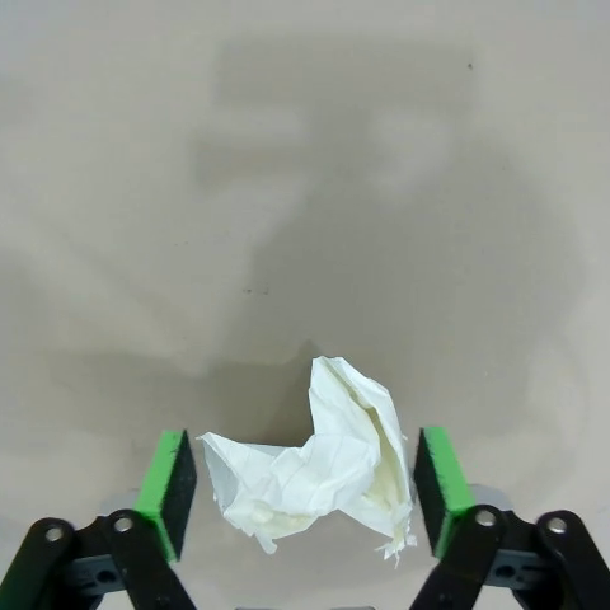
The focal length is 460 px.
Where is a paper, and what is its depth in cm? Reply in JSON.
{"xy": [271, 489], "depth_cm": 11.6}
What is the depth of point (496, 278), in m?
0.146
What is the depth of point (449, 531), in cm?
9.9
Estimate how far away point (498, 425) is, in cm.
16.4
